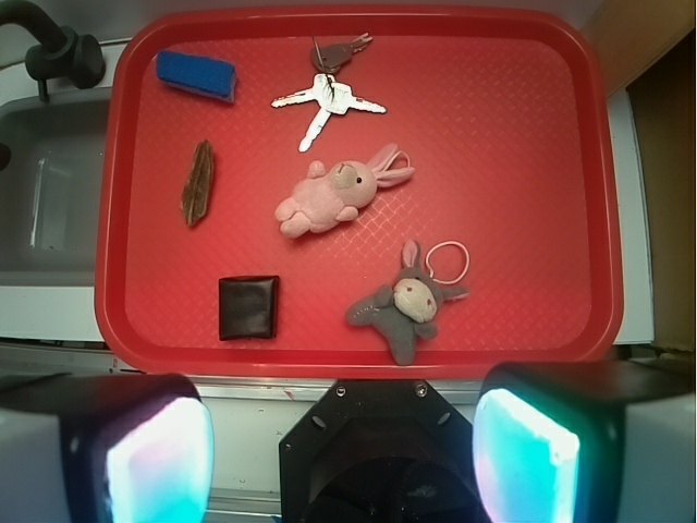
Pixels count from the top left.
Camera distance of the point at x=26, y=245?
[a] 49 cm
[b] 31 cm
b
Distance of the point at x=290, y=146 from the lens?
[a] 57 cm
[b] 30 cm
b
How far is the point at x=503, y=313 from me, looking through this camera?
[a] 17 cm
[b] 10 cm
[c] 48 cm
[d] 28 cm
d
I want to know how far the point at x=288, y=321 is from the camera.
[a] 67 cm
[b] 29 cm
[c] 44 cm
b
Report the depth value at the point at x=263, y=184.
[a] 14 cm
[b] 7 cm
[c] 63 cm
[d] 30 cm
d
